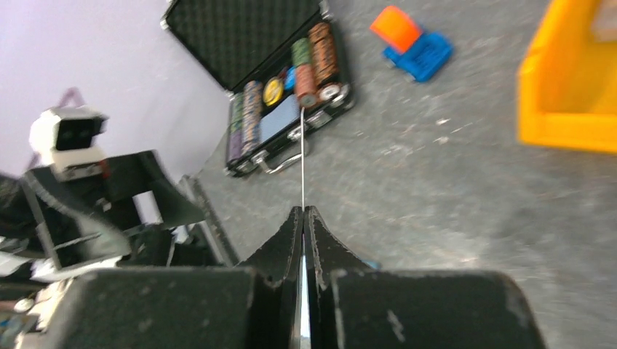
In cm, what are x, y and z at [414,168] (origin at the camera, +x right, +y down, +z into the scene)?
(12.8, -0.9, 37.3)

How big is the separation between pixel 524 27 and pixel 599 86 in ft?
0.357

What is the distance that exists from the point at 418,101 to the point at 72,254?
1.362 feet

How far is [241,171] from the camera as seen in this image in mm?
593

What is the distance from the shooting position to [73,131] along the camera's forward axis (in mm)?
315

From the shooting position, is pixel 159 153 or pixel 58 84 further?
pixel 159 153

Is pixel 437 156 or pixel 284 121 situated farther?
pixel 284 121

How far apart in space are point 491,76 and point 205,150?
68.8 cm

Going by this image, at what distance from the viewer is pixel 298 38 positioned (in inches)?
23.33

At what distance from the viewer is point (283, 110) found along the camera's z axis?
562mm

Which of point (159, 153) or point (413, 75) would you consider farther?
point (159, 153)

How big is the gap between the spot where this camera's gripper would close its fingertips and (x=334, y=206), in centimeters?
29.4

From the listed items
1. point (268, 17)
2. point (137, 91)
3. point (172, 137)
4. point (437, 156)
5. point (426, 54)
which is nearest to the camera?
point (437, 156)

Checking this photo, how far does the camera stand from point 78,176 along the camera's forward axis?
32.4 cm

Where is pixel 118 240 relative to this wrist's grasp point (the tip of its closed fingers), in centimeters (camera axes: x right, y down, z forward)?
(-16.5, 4.0, 12.6)

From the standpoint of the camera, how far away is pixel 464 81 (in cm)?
36.6

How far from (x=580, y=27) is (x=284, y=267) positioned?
338 mm

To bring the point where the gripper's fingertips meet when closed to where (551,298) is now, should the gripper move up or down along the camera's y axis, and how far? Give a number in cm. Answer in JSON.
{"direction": "down", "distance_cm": 8.1}

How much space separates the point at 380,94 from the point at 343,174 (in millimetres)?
127

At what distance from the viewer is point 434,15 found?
0.433m

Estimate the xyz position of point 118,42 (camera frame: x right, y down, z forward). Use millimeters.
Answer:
(-384, -273, 636)

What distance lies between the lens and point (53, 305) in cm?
118.6

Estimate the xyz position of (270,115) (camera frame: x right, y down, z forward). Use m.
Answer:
(-0.069, -0.114, 0.590)

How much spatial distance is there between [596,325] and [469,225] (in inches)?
4.46

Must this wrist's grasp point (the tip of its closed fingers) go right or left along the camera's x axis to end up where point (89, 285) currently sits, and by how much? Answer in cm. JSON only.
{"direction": "left", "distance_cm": 2.2}

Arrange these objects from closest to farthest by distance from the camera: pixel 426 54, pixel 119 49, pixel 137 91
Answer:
pixel 426 54
pixel 119 49
pixel 137 91

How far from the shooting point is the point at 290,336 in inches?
2.40
